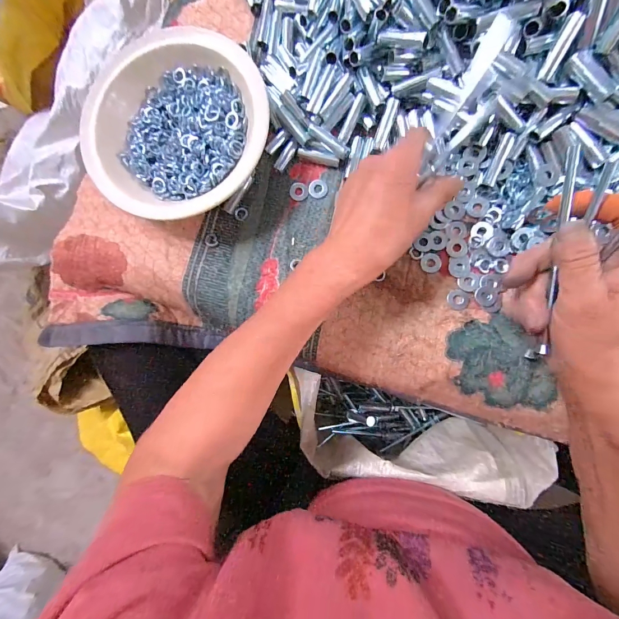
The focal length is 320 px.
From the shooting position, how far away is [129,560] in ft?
0.583

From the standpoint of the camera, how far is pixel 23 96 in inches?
28.69

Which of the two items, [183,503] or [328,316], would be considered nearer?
[183,503]

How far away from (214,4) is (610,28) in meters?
0.347

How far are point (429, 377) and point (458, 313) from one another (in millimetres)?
64

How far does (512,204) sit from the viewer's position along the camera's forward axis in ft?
0.948

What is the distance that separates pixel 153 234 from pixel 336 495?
0.332 m

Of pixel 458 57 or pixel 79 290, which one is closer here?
pixel 458 57

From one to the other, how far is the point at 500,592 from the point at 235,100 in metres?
0.432

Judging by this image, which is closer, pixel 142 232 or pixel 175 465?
pixel 175 465

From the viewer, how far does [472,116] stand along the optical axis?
0.874 feet

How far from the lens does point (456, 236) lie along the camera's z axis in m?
0.298

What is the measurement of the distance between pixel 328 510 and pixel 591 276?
0.979 ft

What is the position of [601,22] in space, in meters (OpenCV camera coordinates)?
(0.212, -0.208, 0.232)

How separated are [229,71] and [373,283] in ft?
0.757

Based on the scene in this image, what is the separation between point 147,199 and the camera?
0.295 metres

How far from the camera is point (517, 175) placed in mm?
289

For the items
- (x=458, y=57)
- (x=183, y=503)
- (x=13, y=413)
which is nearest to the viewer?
(x=183, y=503)

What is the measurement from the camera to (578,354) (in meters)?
0.214

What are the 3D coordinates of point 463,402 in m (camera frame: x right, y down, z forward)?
(0.146, 0.088, 0.304)

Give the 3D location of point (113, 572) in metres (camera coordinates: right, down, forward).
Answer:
(-0.105, 0.141, 0.172)

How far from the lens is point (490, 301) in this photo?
11.31 inches

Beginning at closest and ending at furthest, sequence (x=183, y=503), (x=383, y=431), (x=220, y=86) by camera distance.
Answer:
(x=183, y=503), (x=220, y=86), (x=383, y=431)
